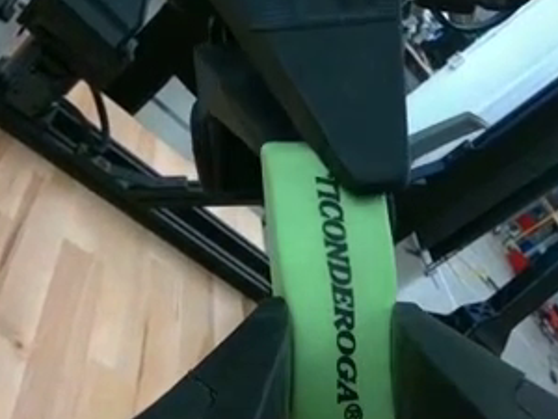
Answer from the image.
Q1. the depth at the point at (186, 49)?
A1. 91.6 cm.

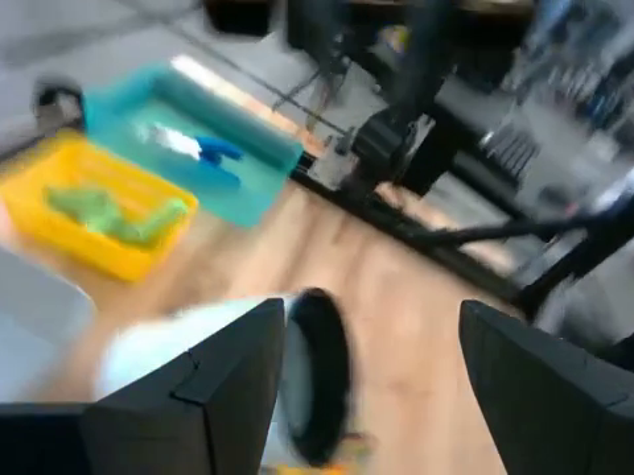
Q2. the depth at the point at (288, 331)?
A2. 31.9 cm.

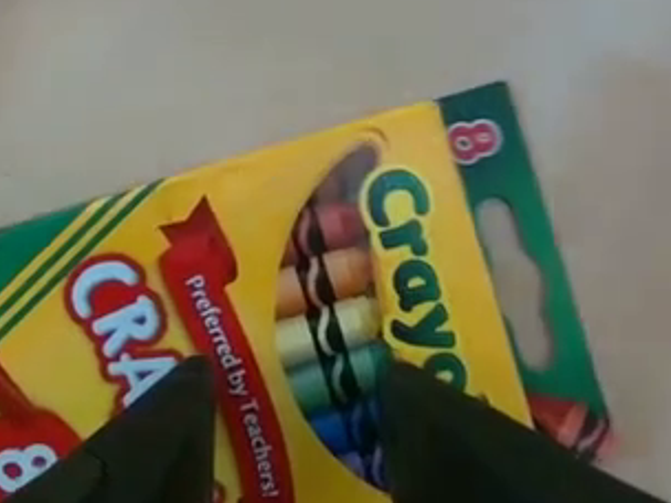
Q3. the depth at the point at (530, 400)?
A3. 11.1 cm.

